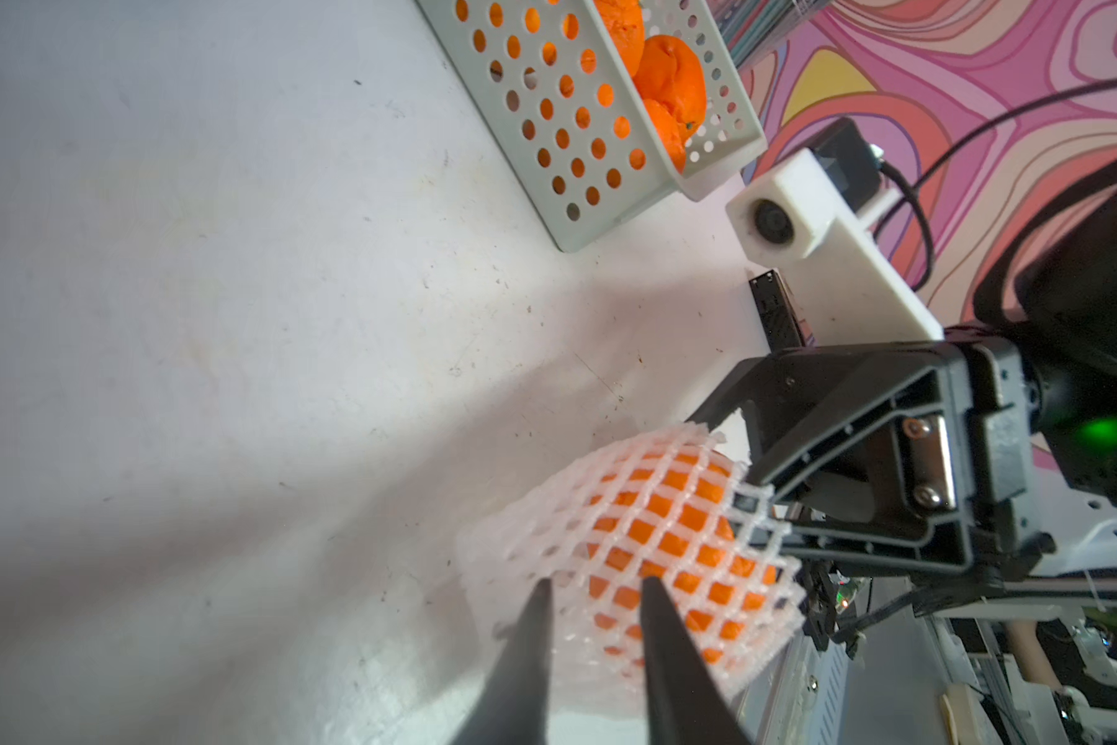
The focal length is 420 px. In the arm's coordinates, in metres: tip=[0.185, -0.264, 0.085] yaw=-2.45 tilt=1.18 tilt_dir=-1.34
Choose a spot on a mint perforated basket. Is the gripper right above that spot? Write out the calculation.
Mint perforated basket: at (535, 58)
Where the gripper would land: (439, 604)
Error right in the picture ≈ -0.021 m (measured parallel to the ground, though from here the point appears right of the landing spot)
Error up in the picture ≈ 0.210 m
Picture right, in the arm's axes = (cos(yaw), sin(yaw)) = (cos(-2.45), sin(-2.45)) = (-0.770, -0.638)
Picture up, in the arm's axes = (-sin(yaw), cos(yaw)) = (0.638, -0.770)
Move = error right × picture right + error up × picture up = -0.021 × (-0.770, -0.638) + 0.210 × (0.638, -0.770) = (0.150, -0.148) m
Target = tip + move = (0.185, -0.264) + (0.150, -0.148) = (0.335, -0.412) m
Distance to move = √(0.150² + (-0.148)²) = 0.211 m
Lined up (within 0.02 m)? 0.211 ≥ 0.02, so no
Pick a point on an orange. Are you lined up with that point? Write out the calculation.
Orange: at (668, 79)
Where the gripper would land: (439, 604)
Error right in the picture ≈ 0.078 m
Error up in the picture ≈ 0.308 m
Picture right, in the arm's axes = (cos(yaw), sin(yaw)) = (cos(-2.45), sin(-2.45)) = (-0.770, -0.638)
Picture up, in the arm's axes = (-sin(yaw), cos(yaw)) = (0.638, -0.770)
Move = error right × picture right + error up × picture up = 0.078 × (-0.770, -0.638) + 0.308 × (0.638, -0.770) = (0.136, -0.287) m
Target = tip + move = (0.185, -0.264) + (0.136, -0.287) = (0.321, -0.551) m
Distance to move = √(0.136² + (-0.287)²) = 0.318 m
Lined up (within 0.02 m)? 0.318 ≥ 0.02, so no
